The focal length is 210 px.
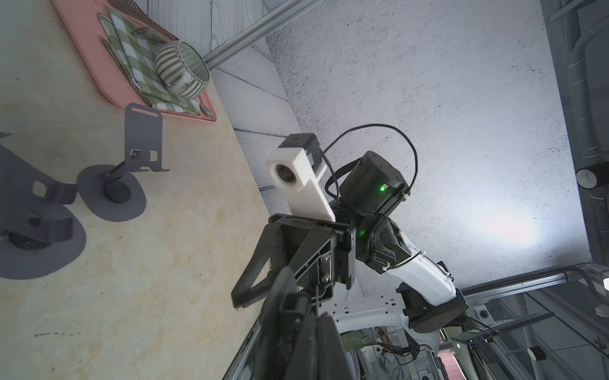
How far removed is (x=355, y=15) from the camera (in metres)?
0.630

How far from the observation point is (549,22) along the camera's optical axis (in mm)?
546

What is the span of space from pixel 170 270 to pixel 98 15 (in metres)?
0.440

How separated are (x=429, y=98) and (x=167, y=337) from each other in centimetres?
81.2

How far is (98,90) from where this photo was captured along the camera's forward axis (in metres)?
0.344

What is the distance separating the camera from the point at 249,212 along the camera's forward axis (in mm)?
655

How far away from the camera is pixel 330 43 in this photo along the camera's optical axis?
65.9 centimetres

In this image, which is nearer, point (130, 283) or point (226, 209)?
point (130, 283)

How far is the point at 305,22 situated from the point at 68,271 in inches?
30.37

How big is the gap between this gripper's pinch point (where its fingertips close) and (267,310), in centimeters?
2.4

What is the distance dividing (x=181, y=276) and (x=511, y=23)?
96.2 cm

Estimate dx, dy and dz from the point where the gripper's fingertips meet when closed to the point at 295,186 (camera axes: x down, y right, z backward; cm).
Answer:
(-6.2, -1.3, -7.8)

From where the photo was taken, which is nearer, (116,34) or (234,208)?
(116,34)

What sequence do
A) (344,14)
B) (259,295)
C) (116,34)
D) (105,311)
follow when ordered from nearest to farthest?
(259,295)
(105,311)
(116,34)
(344,14)

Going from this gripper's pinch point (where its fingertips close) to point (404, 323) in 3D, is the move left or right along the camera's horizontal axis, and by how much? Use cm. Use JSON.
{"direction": "right", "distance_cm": 19.6}

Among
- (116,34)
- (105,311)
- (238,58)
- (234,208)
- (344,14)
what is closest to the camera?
(105,311)

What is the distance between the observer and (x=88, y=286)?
0.257 m

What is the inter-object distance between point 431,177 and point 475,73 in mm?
290

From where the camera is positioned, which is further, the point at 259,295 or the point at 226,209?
the point at 226,209

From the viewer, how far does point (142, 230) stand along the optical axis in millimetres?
339

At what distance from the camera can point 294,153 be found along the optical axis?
0.528 ft

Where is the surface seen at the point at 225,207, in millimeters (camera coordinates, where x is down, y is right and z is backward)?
(15, -225, -555)

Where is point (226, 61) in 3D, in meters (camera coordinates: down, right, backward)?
(-0.436, -0.283, -0.706)

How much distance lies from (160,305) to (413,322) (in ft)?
1.539

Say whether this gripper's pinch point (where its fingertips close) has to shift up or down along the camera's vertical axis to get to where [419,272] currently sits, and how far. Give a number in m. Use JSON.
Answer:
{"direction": "down", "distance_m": 0.059}

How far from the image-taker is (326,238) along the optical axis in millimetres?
182

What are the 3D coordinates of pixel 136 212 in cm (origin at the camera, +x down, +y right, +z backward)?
(1.7, -27.9, -33.7)
